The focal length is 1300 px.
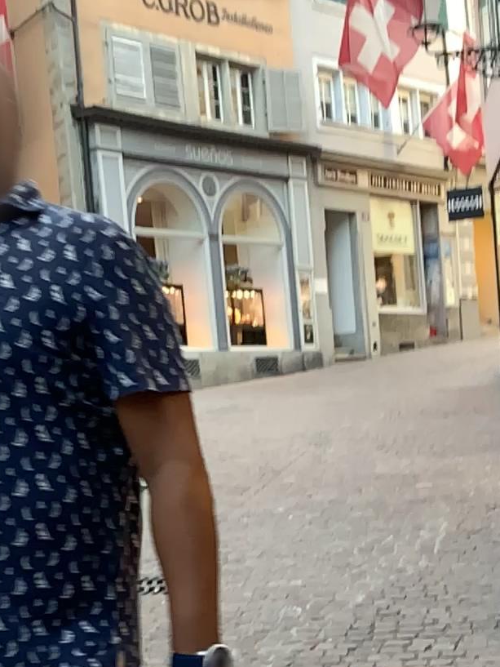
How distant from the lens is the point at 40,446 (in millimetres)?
1637

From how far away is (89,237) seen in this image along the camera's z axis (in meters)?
1.71

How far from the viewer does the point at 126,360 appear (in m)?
1.70

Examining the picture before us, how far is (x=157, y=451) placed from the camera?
1686 millimetres
